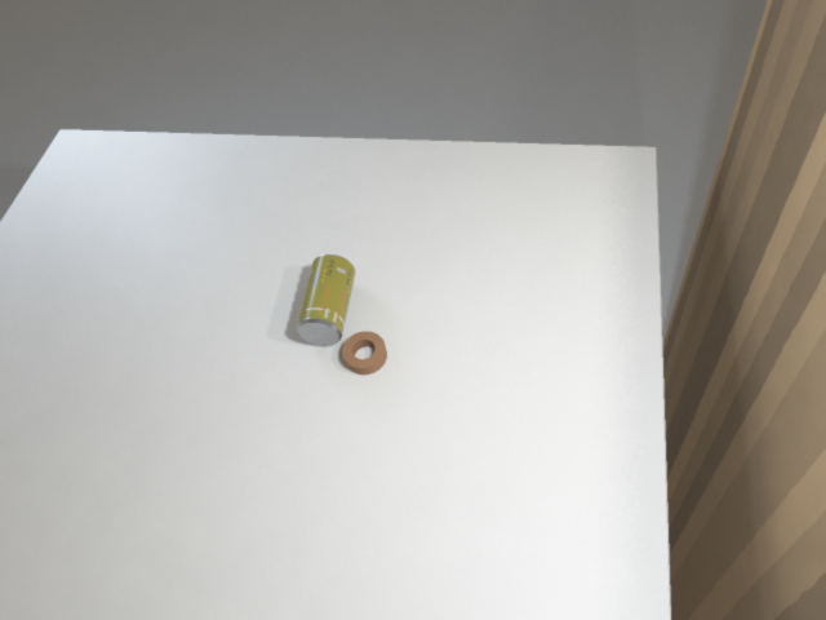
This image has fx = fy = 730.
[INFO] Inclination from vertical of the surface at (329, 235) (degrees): 90 deg
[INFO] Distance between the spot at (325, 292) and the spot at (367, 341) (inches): 4 inches
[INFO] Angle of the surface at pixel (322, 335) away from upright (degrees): 0 deg
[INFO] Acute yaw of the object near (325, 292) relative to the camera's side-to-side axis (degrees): 83 deg
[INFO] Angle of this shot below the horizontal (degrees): 54 deg
